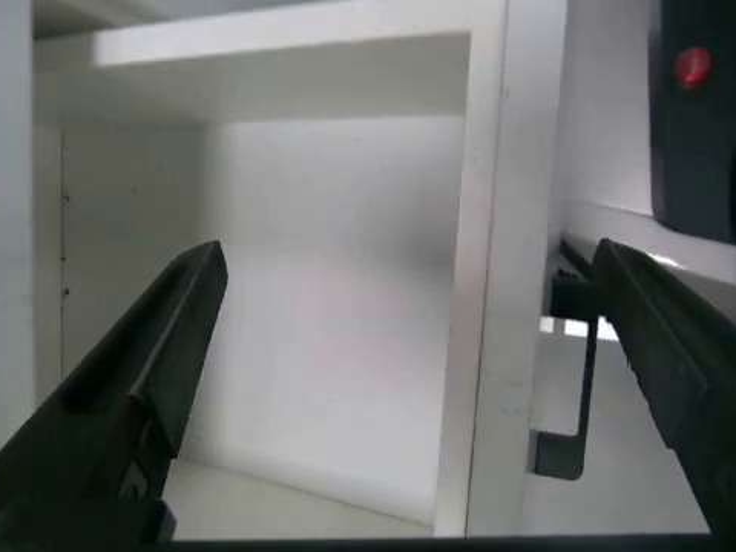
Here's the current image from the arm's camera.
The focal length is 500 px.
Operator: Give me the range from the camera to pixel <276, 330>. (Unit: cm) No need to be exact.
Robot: ~37 centimetres
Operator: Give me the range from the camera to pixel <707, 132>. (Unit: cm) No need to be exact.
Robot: ~39 centimetres
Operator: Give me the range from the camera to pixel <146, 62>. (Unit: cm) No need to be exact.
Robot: ~23 centimetres
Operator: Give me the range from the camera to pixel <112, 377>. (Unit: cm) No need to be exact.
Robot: ~8 centimetres
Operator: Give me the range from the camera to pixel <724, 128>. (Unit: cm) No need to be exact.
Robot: ~39 centimetres
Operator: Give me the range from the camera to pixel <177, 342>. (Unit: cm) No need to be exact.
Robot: ~9 centimetres
